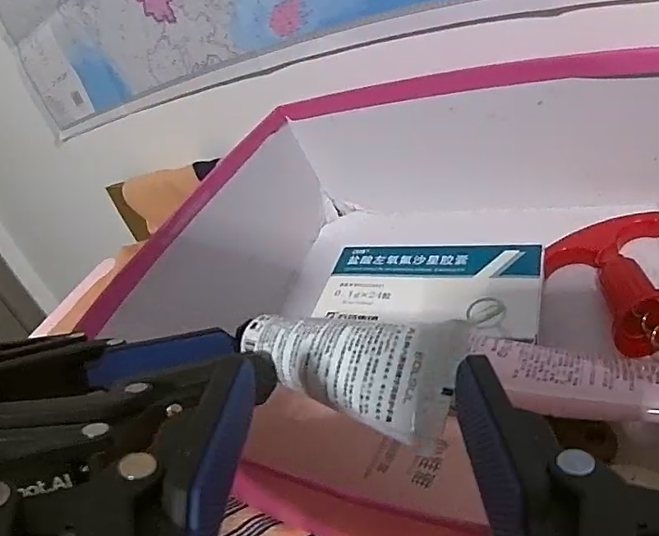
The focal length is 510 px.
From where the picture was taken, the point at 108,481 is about 7 centimeters away.
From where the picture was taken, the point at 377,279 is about 27 centimeters away.
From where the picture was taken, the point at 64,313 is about 52 centimeters away.
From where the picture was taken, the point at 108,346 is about 18 centimeters away.
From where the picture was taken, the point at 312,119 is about 35 centimeters away.
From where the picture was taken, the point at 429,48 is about 32 centimeters away.
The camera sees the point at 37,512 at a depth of 7 centimeters.
